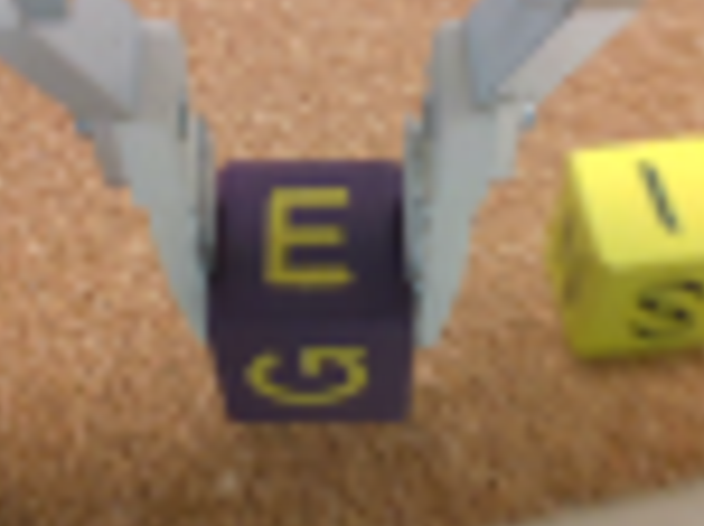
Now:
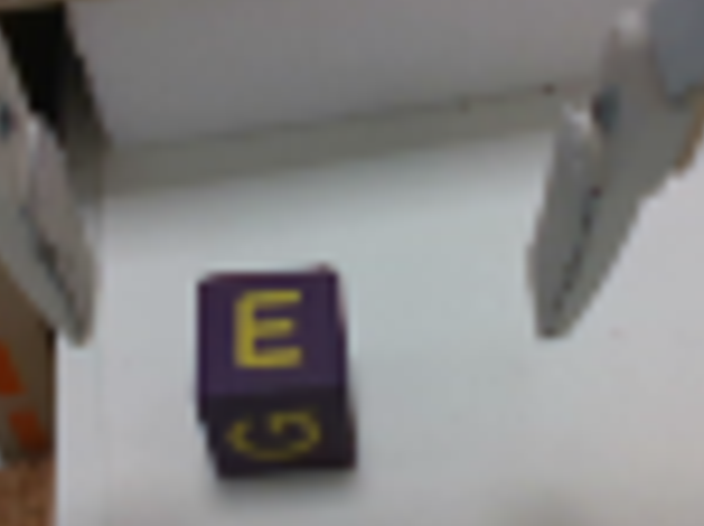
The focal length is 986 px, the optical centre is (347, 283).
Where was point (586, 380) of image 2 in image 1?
out of view
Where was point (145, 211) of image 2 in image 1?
out of view
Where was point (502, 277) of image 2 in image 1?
out of view
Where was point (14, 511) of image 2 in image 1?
out of view
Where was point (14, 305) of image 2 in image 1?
out of view
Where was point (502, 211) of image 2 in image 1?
out of view
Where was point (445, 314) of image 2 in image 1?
out of view
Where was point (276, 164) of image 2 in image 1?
out of view
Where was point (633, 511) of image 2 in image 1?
out of view
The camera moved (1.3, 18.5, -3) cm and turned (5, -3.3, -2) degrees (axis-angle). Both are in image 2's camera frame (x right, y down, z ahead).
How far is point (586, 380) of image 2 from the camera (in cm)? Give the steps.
Same point in image 1: out of view, so can't triangulate
Depth ≈ 24.6 cm
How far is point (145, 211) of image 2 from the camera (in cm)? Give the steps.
Same point in image 1: out of view, so can't triangulate
Depth ≈ 28.9 cm
